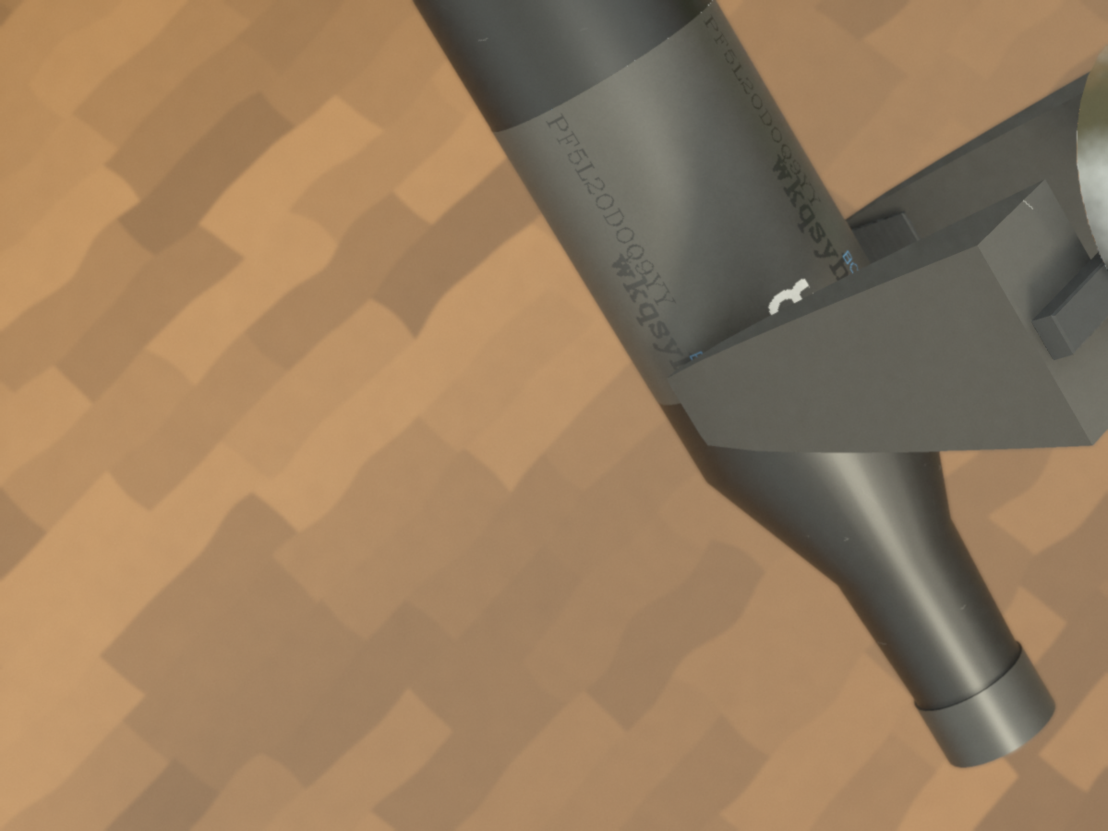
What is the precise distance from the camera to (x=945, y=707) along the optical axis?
70.9 cm

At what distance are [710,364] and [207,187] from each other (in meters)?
1.314

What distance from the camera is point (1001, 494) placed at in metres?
1.870

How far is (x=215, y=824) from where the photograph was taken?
1.793 meters

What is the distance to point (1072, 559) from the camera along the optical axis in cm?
185.6

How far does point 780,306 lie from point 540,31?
8.2 centimetres

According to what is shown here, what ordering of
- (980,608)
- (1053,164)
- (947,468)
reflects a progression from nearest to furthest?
(1053,164) < (980,608) < (947,468)

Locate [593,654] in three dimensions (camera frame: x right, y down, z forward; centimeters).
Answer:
(2.4, 14.8, 183.2)

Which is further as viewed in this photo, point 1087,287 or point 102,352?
point 102,352

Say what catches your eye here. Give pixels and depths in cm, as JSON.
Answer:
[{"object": "bottle", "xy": [712, 259], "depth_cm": 66.5}]

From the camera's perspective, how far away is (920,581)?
0.698 metres

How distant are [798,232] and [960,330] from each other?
93 mm

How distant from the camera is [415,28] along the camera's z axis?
6.489ft

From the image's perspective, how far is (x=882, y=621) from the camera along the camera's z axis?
2.313 ft

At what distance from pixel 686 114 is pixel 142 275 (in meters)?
1.290

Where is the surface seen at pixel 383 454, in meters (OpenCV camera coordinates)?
(-0.108, 0.025, 1.875)

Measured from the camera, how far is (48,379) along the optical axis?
6.201 ft

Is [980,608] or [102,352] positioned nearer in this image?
[980,608]
